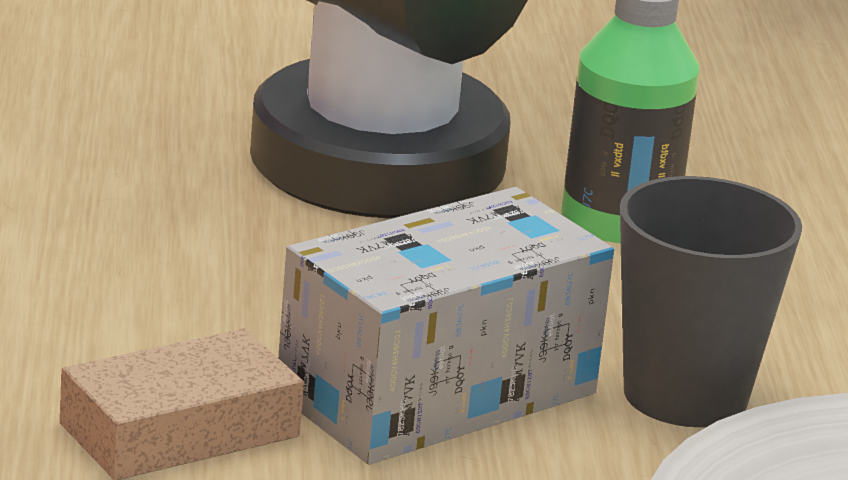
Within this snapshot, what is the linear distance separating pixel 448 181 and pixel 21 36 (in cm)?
29.3

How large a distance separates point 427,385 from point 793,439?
0.16m

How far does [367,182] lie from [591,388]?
0.622 feet

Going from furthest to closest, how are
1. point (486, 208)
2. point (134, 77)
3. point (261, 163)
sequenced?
point (134, 77) → point (261, 163) → point (486, 208)

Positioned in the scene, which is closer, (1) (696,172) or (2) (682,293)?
(2) (682,293)

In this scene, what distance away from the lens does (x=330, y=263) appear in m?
1.29

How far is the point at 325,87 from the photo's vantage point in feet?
4.97

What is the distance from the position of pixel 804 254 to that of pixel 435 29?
0.21m

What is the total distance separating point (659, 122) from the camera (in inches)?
58.04

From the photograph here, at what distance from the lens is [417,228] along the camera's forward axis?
4.369ft

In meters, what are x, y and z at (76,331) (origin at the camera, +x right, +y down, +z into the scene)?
(-0.155, 0.041, 1.376)

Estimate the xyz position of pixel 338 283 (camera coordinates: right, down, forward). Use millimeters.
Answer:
(-36, 18, 1281)

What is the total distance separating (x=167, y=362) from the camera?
1300mm

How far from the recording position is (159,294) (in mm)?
1414

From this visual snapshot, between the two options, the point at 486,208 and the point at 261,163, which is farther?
the point at 261,163

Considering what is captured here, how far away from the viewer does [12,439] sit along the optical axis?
4.225 feet

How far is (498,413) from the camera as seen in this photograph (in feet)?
4.36
